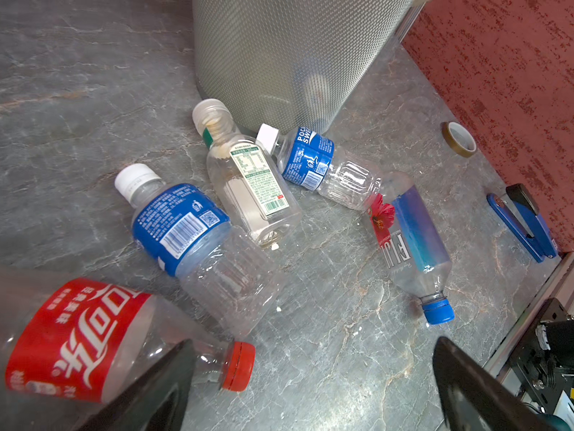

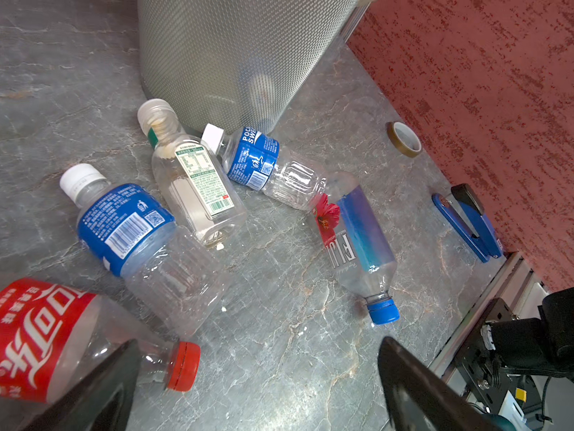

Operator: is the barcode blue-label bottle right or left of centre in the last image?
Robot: left
